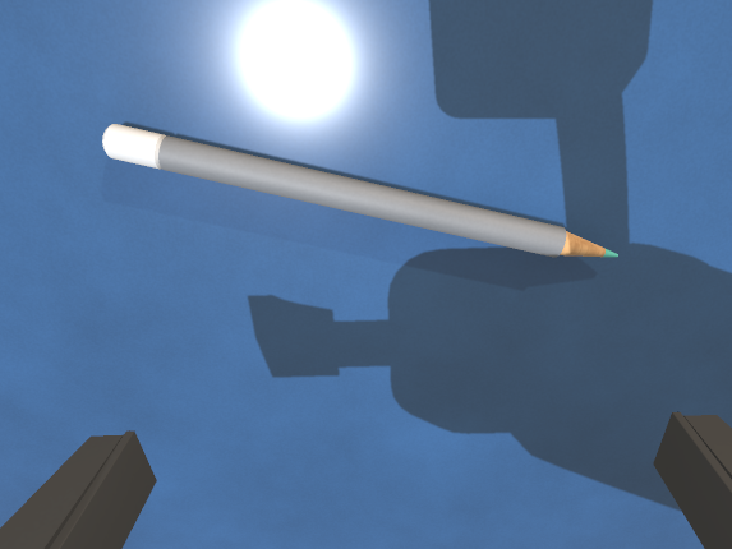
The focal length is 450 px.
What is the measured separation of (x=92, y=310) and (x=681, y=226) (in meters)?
0.183

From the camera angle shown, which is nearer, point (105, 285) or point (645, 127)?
point (645, 127)

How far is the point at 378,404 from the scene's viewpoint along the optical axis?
6.32 inches

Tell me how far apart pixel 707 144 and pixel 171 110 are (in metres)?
0.142

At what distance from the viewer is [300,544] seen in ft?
0.647

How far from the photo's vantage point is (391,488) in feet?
0.587

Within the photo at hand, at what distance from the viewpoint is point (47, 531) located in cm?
7.1

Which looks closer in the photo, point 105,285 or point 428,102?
point 428,102

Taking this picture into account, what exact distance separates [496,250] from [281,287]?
6.7 cm

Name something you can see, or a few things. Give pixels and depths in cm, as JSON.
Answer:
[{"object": "pen", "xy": [343, 193], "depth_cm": 11.9}]

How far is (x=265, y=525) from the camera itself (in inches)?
7.59

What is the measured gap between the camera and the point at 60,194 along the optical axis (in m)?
0.134

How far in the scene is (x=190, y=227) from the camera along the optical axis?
136mm

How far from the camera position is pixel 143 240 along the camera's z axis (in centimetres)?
13.8

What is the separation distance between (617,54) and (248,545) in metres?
0.227

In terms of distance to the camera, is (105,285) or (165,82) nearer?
(165,82)

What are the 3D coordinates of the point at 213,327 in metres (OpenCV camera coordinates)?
(-0.049, 0.017, 0.150)

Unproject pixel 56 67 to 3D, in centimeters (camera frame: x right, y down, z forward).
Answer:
(-7.7, -5.2, 11.9)
